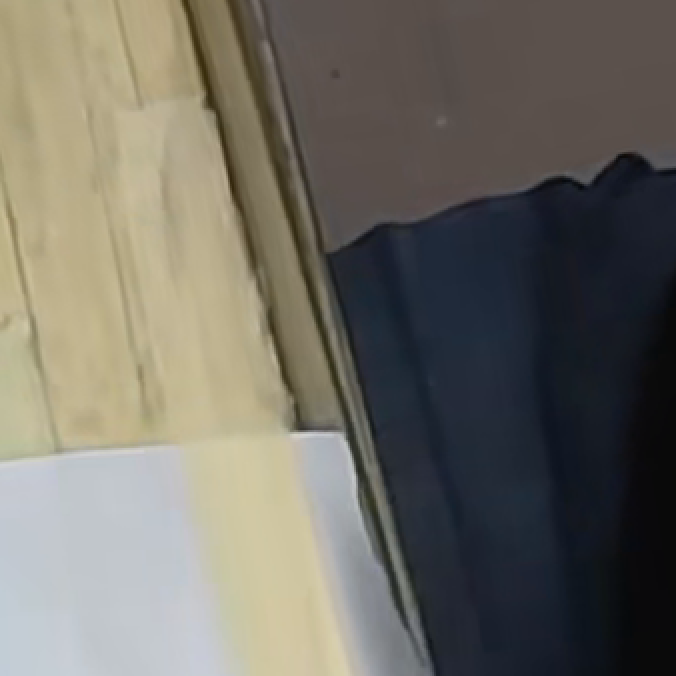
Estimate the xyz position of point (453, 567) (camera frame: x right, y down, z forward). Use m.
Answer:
(0.029, 0.057, 0.371)

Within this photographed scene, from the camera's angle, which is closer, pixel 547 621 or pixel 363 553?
pixel 363 553

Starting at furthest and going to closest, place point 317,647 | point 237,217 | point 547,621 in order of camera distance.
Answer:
point 547,621 → point 237,217 → point 317,647

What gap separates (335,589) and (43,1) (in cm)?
9.6

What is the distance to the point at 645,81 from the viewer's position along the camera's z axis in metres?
1.102

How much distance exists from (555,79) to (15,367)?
0.950 m

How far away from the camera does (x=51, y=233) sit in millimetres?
211

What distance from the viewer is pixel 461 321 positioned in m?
0.409

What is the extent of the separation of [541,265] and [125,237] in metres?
0.227

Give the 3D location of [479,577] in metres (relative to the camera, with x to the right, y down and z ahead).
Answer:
(0.035, 0.059, 0.371)

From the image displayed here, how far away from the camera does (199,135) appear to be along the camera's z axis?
0.216 m

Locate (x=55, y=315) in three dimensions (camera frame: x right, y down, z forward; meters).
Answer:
(-0.039, -0.003, 0.207)

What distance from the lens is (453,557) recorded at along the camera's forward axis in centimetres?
37.2

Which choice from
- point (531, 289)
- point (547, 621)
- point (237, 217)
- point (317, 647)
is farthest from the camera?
point (531, 289)

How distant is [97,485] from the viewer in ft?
0.648

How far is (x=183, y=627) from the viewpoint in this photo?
0.192m

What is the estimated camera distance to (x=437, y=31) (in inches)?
43.58

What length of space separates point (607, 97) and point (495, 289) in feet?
2.380

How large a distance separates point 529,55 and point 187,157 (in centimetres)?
93.0

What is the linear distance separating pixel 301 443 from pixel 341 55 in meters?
0.930

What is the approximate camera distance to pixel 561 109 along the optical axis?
111.2 cm

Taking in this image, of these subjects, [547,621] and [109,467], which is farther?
[547,621]

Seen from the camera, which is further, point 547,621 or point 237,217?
point 547,621
